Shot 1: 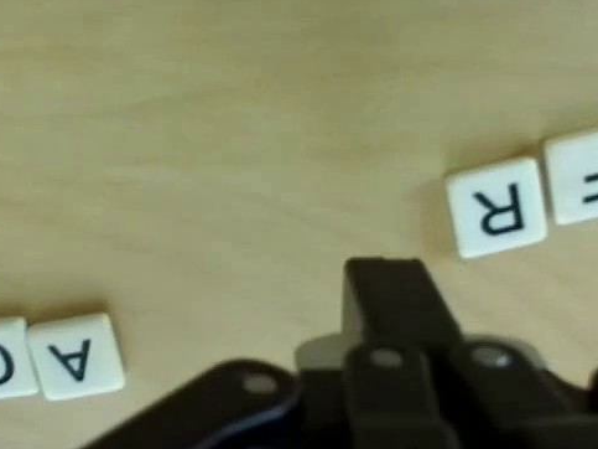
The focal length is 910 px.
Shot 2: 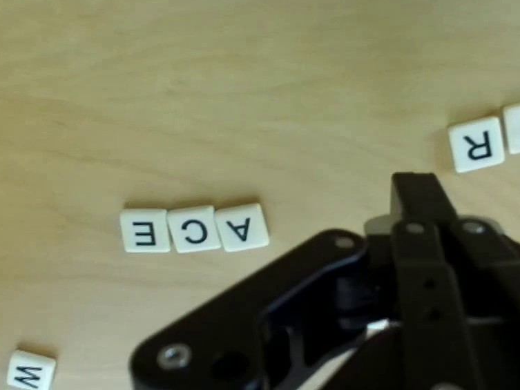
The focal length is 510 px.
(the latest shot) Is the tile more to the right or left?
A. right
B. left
A.
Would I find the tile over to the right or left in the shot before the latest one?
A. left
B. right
B.
